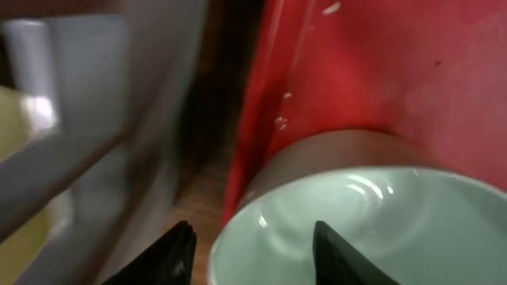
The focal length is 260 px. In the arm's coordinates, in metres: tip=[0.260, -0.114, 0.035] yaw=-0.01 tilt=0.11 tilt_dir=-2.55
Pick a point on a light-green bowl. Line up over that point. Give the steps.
Light-green bowl: pixel (380, 229)
Spot straight below the gripper: (258, 174)
Gap right in the image ≈ 0.070 m
Gap up in the image ≈ -0.037 m
Image right, in the arm's axes = (cos(yaw), sin(yaw)) = (cos(-0.01), sin(-0.01)) = (1.000, -0.010)
Image up, in the arm's axes = (-sin(yaw), cos(yaw)) = (0.010, 1.000)
Move = gap right × image right + gap up × image up = 0.070 × (1.000, -0.010) + (-0.037) × (0.010, 1.000) = (0.070, -0.038) m
Target = tip + move = (0.260, -0.114) + (0.070, -0.038) = (0.330, -0.152) m
Length of the move = √(0.070² + (-0.038)²) = 0.080 m
Lined up already (within 0.02 m)? 0.080 ≥ 0.02, so no
